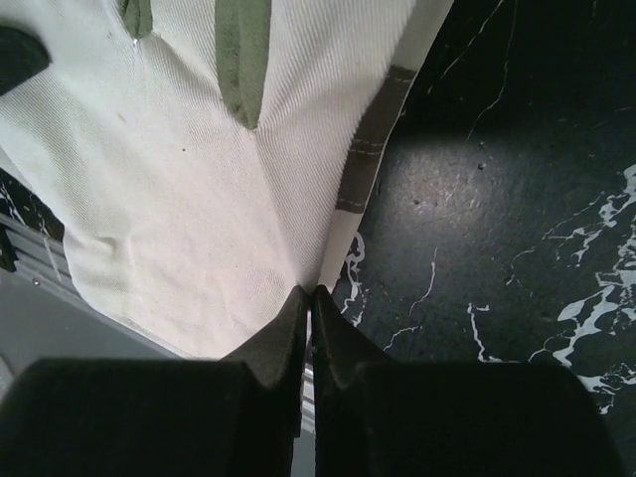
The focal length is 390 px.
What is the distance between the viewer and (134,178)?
15.1cm

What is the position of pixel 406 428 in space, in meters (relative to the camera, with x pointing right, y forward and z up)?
(0.007, 0.030, -0.014)

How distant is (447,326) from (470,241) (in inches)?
2.38

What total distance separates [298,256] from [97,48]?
0.088m

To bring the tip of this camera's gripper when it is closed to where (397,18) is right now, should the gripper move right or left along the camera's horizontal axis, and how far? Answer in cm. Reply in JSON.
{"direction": "right", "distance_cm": 2.1}

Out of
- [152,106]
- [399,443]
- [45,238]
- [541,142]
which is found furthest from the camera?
[45,238]

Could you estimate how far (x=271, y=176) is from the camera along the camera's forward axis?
0.384 feet

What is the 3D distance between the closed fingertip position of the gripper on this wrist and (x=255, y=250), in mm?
27

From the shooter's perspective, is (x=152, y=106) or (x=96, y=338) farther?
(x=96, y=338)

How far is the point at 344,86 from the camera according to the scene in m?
0.099

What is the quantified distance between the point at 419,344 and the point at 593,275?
105 mm

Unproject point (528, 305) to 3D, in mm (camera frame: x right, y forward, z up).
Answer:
(106, 196, -32)

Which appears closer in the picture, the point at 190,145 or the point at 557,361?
the point at 190,145

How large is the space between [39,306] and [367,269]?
0.467 m

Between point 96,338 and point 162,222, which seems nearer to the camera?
point 162,222

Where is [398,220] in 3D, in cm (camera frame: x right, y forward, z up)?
(4.1, 20.1, 1.2)

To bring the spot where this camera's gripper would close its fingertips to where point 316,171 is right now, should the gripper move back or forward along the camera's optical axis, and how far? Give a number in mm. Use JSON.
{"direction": "back", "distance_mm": 36}

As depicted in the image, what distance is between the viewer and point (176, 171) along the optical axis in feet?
0.458

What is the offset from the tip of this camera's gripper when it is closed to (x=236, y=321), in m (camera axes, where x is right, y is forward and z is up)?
(-0.036, 0.034, -0.017)

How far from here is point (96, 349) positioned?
48.4 cm

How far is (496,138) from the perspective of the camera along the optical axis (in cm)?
16.0

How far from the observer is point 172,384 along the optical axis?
32 millimetres

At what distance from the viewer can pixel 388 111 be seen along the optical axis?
0.164m

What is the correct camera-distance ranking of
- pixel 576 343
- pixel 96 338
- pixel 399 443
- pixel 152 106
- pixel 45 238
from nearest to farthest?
pixel 399 443, pixel 152 106, pixel 576 343, pixel 45 238, pixel 96 338

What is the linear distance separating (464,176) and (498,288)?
6.4 centimetres

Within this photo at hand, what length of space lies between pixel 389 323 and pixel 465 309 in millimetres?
50

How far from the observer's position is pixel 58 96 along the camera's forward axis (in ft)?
0.437
